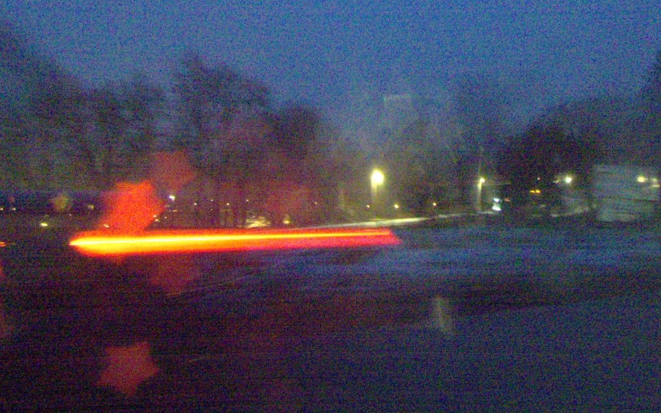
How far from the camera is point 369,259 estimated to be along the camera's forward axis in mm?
3024

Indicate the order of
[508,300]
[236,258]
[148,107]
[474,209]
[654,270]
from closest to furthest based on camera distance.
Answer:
[236,258] → [508,300] → [654,270] → [474,209] → [148,107]

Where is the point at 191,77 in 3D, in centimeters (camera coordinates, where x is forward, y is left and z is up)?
(6311, 1631, 1465)

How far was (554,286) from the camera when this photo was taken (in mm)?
7651

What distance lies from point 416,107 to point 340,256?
41.5m

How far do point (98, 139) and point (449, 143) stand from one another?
42.1 meters

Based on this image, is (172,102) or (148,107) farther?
(172,102)

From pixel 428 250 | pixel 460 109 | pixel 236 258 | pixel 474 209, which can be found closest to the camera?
pixel 236 258

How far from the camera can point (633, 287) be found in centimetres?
828

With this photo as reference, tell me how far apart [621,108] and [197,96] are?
4296cm

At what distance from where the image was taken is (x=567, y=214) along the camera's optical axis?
45.3 metres

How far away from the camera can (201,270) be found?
2705 millimetres

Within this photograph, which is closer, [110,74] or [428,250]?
[428,250]

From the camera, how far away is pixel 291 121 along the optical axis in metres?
70.6

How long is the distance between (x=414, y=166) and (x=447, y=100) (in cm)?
649

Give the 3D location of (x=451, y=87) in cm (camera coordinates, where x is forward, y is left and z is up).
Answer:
(4335, -1021, 964)

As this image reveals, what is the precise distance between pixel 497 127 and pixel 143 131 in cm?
3654

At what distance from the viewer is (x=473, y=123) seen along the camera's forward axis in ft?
141

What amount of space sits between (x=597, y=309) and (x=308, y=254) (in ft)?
15.1

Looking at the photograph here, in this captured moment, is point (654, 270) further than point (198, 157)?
No

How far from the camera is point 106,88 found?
54.5 metres

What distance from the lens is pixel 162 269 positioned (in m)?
2.87

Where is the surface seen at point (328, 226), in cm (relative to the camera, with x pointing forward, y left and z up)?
(316, 1, -12)
